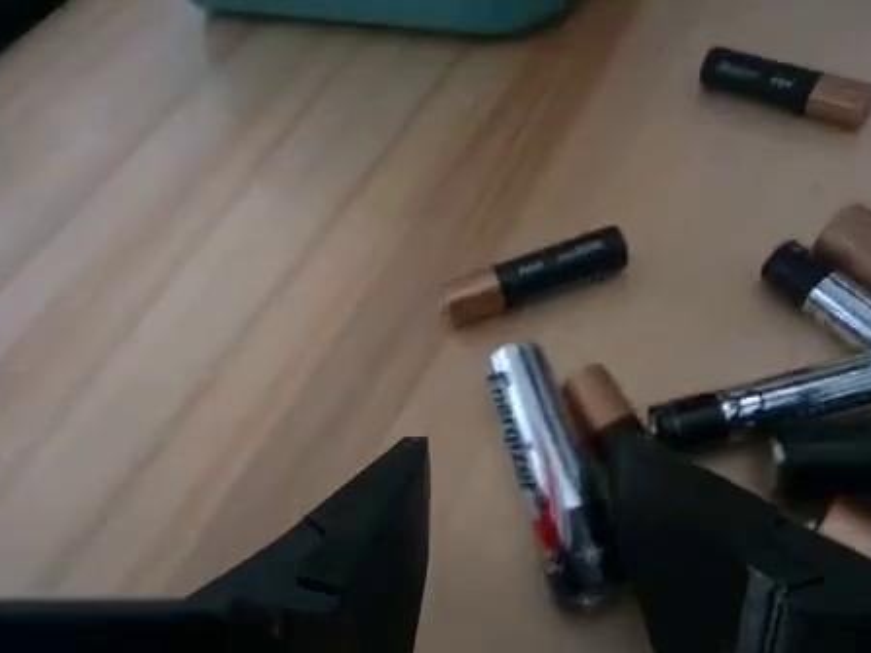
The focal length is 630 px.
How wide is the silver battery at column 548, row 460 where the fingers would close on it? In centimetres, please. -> roughly 1.3 centimetres
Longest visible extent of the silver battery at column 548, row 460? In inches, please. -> roughly 2.0 inches
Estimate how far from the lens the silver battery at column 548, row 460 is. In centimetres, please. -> roughly 11.3 centimetres
